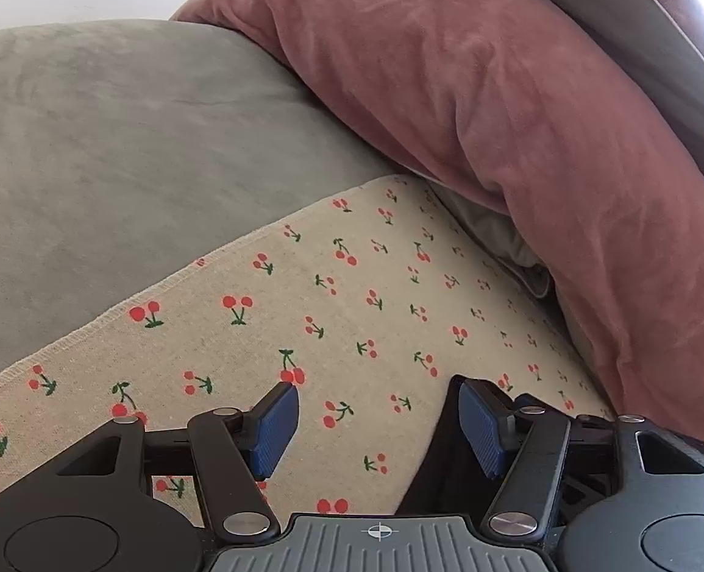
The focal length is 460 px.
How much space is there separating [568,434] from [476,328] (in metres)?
0.224

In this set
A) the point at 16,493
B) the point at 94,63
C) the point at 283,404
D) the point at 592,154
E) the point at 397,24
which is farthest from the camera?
the point at 397,24

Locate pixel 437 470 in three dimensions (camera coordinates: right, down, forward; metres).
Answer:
(0.042, 0.094, 0.216)

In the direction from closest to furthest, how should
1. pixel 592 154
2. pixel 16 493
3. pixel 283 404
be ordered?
1. pixel 16 493
2. pixel 283 404
3. pixel 592 154

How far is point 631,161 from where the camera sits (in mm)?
278

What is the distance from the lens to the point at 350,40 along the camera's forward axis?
32.5cm

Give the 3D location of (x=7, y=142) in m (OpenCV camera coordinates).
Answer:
(-0.175, -0.071, 0.172)

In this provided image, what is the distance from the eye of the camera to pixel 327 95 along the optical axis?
13.90 inches

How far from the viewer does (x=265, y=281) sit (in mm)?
225

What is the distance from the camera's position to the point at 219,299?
0.205 m

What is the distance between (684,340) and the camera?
28.1cm

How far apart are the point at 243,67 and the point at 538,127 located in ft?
0.752

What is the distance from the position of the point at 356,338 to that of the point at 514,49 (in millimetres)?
246

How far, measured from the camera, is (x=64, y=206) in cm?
17.9

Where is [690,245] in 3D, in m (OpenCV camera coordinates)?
(0.251, -0.030, 0.271)

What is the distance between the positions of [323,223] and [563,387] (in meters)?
0.222

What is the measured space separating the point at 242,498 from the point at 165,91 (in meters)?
0.267

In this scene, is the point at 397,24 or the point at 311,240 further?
the point at 397,24

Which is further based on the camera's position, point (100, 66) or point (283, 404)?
point (100, 66)

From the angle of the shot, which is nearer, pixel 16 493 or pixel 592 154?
pixel 16 493

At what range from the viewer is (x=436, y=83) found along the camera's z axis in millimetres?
307

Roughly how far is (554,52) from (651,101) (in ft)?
0.405

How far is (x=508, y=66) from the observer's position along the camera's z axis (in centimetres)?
29.5
